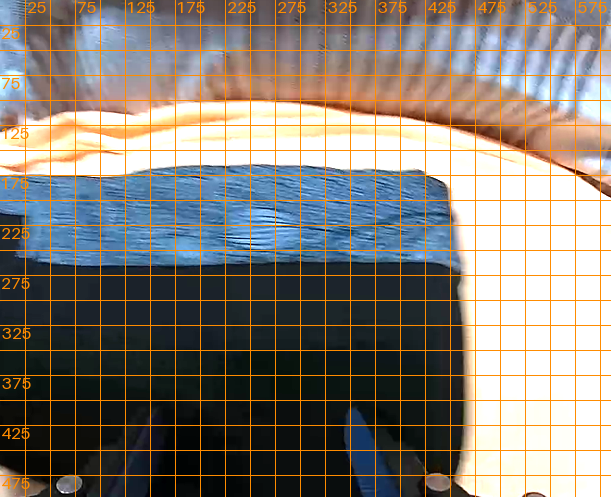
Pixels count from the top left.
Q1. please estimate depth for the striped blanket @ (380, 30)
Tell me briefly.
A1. Roughly 18.4cm.

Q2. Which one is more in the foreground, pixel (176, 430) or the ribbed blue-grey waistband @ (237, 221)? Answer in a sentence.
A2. Pixel (176, 430) is closer.

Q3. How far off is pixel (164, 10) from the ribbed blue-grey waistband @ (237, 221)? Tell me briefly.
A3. Straight line: 14.2cm.

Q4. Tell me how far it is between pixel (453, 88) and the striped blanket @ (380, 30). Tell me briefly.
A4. Best guess: 6.0cm.

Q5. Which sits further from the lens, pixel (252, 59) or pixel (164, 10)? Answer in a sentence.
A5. I think pixel (252, 59).

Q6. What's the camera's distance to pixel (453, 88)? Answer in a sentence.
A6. It's roughly 20.9cm from the lens.

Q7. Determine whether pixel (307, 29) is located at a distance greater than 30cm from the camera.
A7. no

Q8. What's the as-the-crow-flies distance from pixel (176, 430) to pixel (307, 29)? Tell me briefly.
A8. Looks like 22.0cm.

